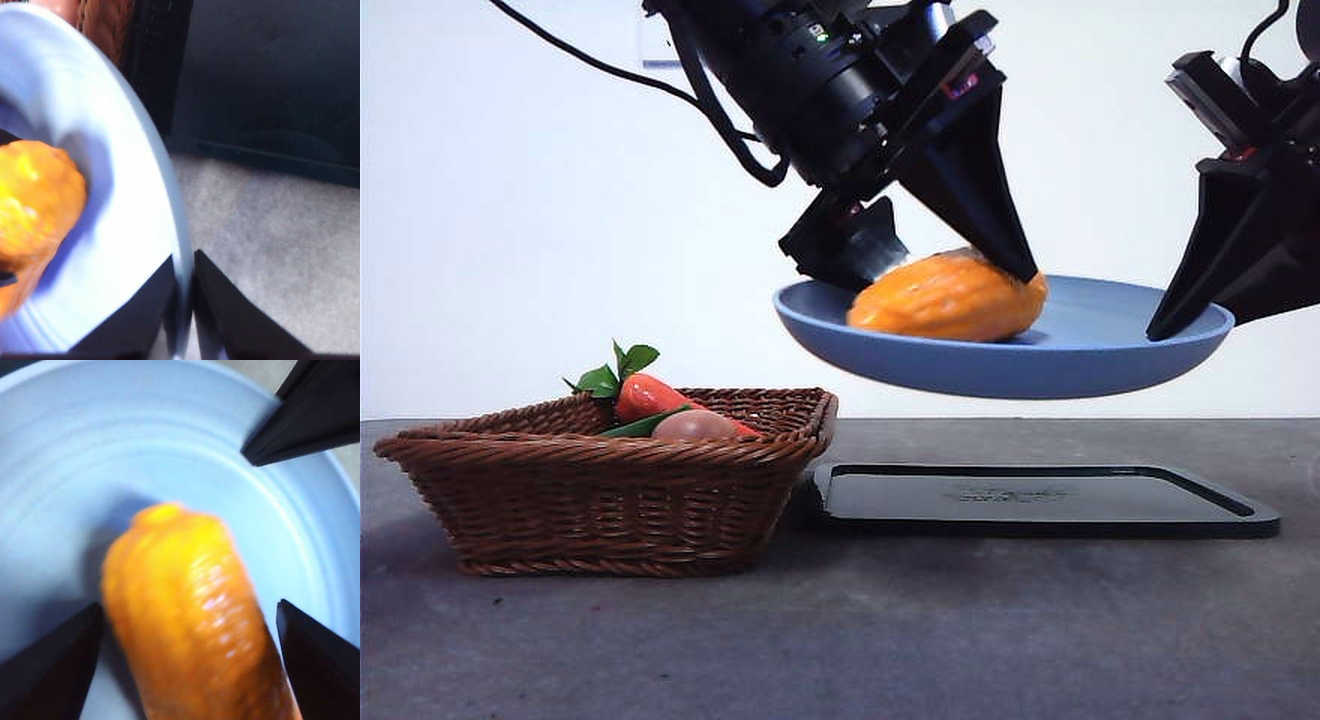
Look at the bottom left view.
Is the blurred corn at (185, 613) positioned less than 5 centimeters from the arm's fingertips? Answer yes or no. Yes
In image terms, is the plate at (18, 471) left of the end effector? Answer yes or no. Yes
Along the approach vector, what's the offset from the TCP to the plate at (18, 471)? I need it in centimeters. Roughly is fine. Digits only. 2
